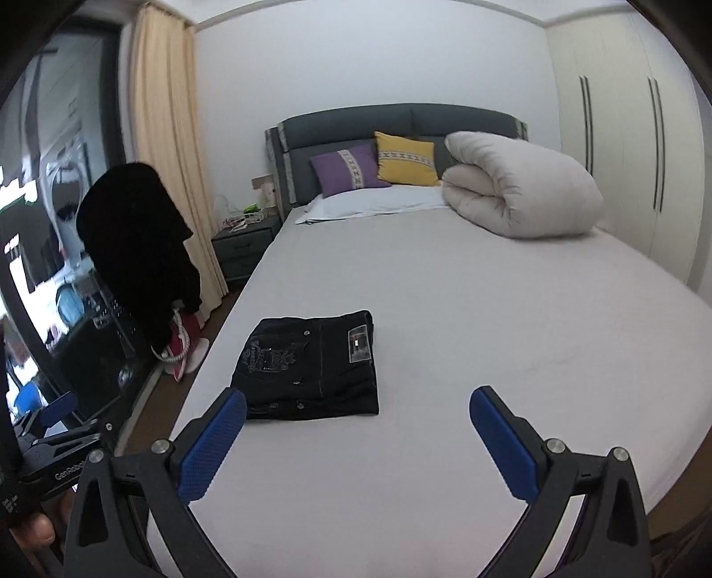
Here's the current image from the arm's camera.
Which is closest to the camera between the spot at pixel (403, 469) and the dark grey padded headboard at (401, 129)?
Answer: spot at pixel (403, 469)
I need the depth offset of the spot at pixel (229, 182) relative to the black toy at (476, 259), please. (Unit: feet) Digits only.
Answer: not found
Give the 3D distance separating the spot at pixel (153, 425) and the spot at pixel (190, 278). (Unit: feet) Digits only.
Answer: 2.8
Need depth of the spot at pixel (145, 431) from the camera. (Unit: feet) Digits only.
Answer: 3.7
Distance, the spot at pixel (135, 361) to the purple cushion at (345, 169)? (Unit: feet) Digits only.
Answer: 6.0
